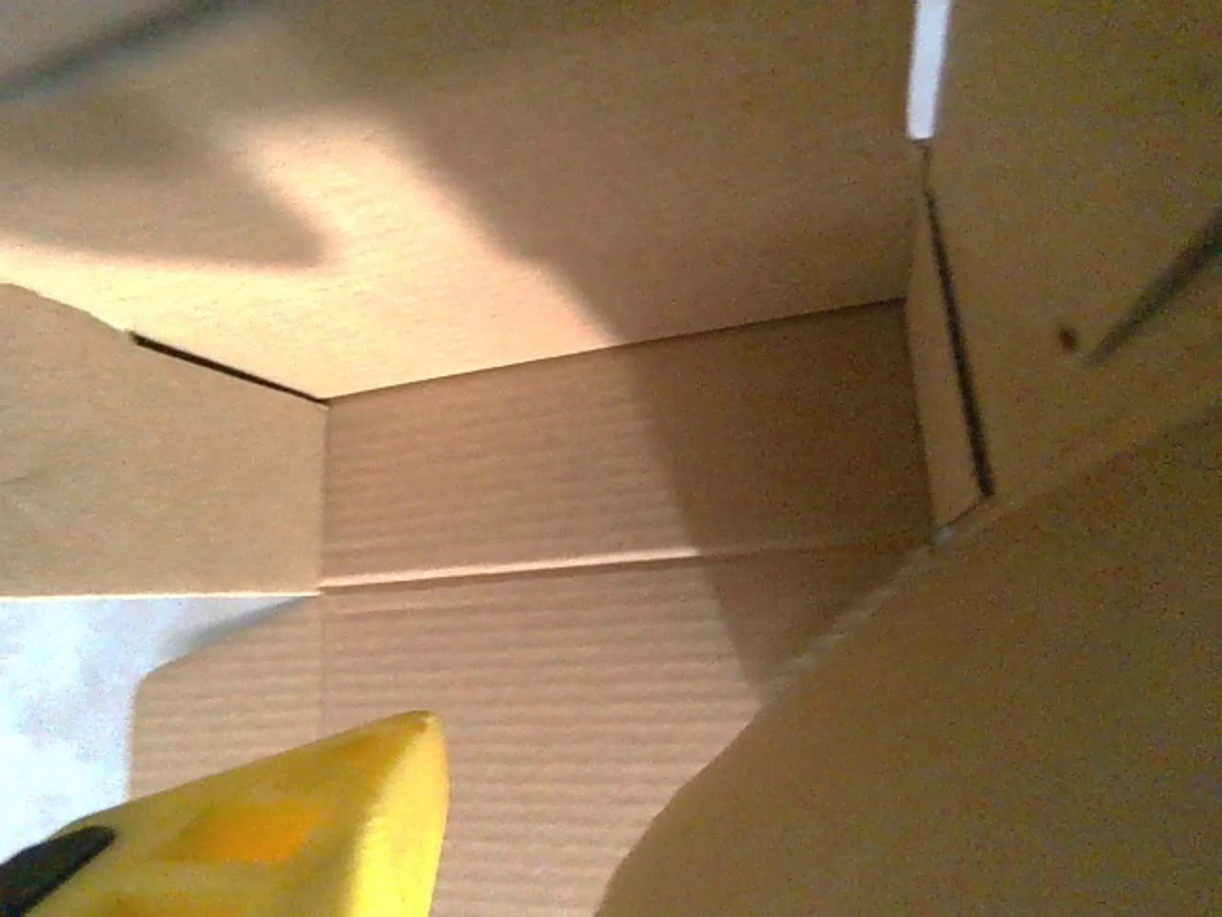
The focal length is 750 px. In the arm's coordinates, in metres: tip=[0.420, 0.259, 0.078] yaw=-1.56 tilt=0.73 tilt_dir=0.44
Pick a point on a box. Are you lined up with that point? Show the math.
Box: at (728, 421)
Where the gripper would land if lowered straight down: (723, 700)
Gap right in the picture ≈ 0.004 m
Gap up in the picture ≈ 0.058 m
Picture right, in the arm's axes = (cos(yaw), sin(yaw)) = (cos(-1.56), sin(-1.56)) = (0.011, -1.000)
Picture up, in the arm's axes = (-sin(yaw), cos(yaw)) = (1.000, 0.011)
Move = gap right × picture right + gap up × picture up = 0.004 × (0.011, -1.000) + 0.058 × (1.000, 0.011) = (0.058, -0.003) m
Target = tip + move = (0.420, 0.259) + (0.058, -0.003) = (0.478, 0.256) m
Length of the move = √(0.058² + (-0.003)²) = 0.058 m
Lined up (within 0.02 m)? 0.058 ≥ 0.02, so no
